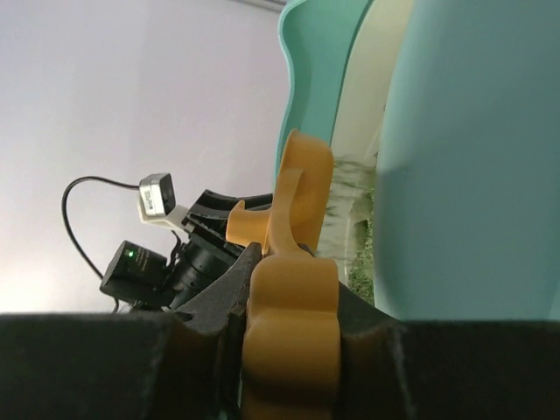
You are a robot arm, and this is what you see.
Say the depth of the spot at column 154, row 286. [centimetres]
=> around 40.6 cm
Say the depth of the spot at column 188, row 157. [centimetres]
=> around 85.5 cm
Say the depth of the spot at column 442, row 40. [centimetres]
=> around 11.7 cm
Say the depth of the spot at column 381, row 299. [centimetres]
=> around 13.4 cm
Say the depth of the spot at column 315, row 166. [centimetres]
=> around 17.8 cm
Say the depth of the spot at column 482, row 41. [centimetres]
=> around 11.4 cm
